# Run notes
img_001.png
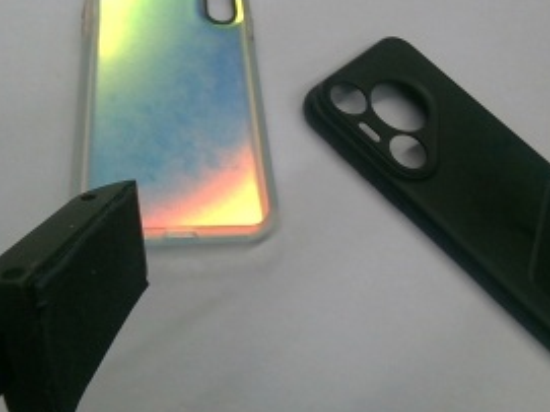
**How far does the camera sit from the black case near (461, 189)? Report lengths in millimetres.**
189 millimetres.

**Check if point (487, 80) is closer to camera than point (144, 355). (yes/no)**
No.

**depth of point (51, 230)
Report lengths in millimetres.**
77 millimetres.

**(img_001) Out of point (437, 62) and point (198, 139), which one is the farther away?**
Point (437, 62).

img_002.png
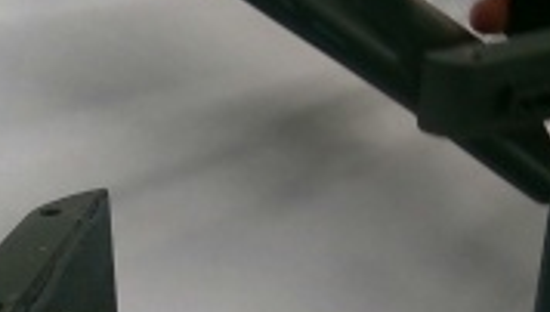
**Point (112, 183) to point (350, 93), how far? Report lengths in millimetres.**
133 millimetres.

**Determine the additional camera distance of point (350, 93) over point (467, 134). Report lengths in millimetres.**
134 millimetres.

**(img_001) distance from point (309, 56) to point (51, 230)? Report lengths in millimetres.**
172 millimetres.

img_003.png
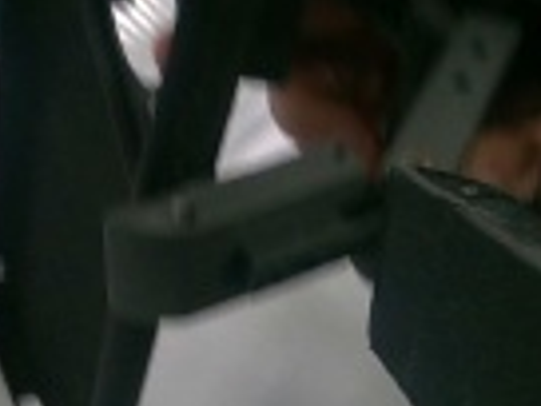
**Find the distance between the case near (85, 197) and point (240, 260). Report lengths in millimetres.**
58 millimetres.

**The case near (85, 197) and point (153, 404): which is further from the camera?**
Point (153, 404).

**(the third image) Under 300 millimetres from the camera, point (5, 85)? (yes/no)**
Yes.

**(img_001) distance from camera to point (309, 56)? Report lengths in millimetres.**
219 millimetres.

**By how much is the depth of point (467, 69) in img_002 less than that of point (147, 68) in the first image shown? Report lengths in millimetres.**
35 millimetres.

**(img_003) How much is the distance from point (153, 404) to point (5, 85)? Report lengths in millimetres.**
118 millimetres.

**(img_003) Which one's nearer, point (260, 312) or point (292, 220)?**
Point (292, 220).

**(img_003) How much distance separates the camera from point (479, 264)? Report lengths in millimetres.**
93 millimetres.

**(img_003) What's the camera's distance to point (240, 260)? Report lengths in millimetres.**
139 millimetres.

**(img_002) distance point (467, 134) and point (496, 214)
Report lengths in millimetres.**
170 millimetres.

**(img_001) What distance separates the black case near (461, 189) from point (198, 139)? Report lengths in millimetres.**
116 millimetres.

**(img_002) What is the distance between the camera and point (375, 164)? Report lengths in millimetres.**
291 millimetres.

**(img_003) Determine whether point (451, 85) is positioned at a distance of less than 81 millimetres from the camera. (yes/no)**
No.

